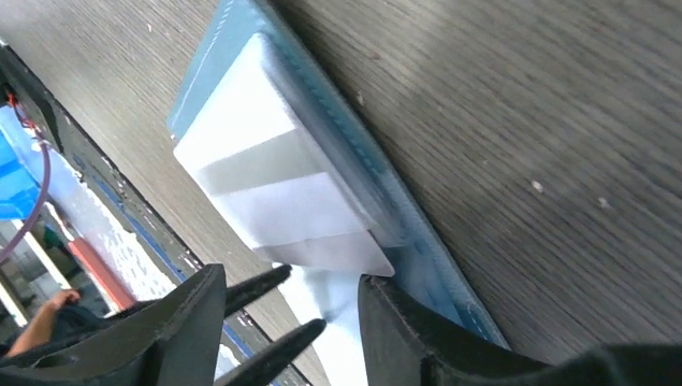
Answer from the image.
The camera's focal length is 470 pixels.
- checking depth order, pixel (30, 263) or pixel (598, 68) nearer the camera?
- pixel (598, 68)
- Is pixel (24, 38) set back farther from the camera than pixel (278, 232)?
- yes
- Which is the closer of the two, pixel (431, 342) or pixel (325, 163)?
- pixel (431, 342)
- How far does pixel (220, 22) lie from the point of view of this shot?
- around 5.0 inches
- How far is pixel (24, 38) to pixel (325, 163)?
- around 12.8 inches
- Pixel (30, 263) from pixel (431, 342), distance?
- around 172.9 inches
